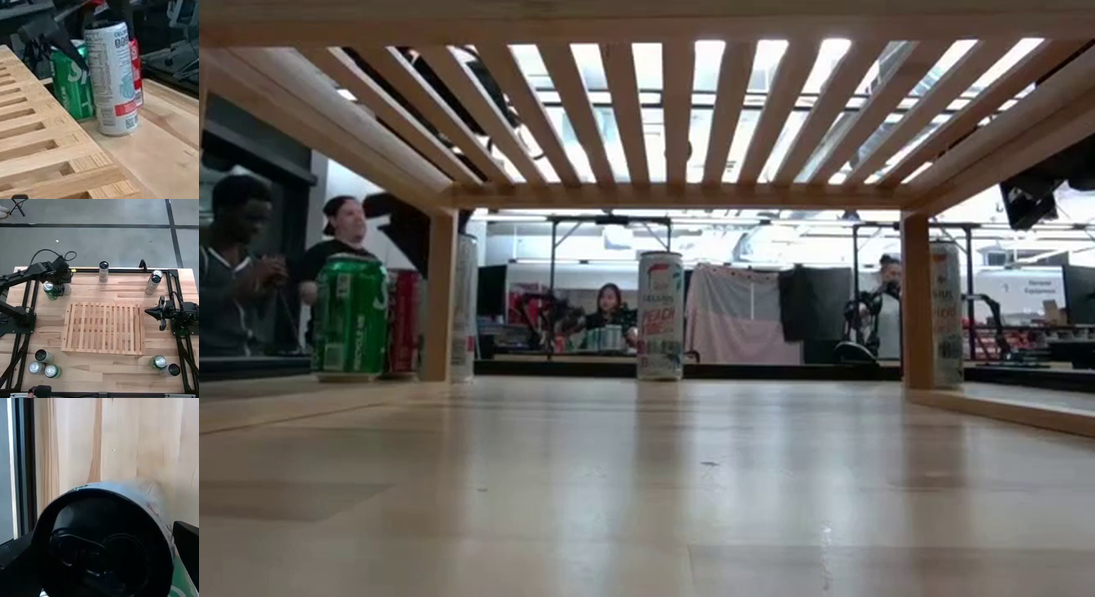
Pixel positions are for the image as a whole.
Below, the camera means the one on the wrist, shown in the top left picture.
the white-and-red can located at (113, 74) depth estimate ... 600 millimeters
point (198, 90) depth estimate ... 695 millimeters
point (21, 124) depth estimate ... 216 millimeters
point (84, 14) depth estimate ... 602 millimeters
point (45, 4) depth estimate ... 1178 millimeters
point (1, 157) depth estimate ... 185 millimeters
